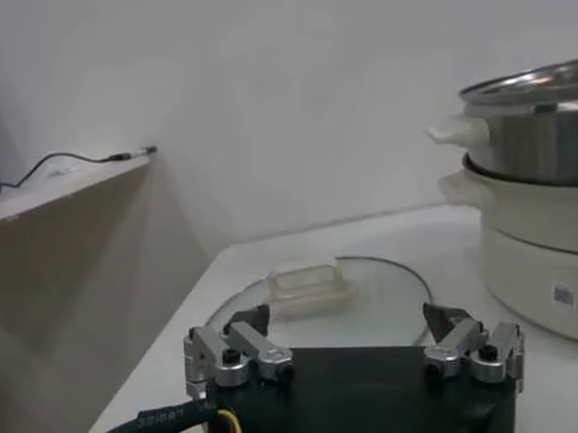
the point at (51, 300) distance from viewpoint (cm) ... 91.8
camera-to-point at (549, 357) distance (cm) ... 30.8
the point at (58, 165) or the point at (454, 221) farther away ... point at (58, 165)
larger camera distance the point at (14, 367) or the point at (48, 62) ... point at (14, 367)
the point at (208, 22) observed depth (cm) ... 67.8
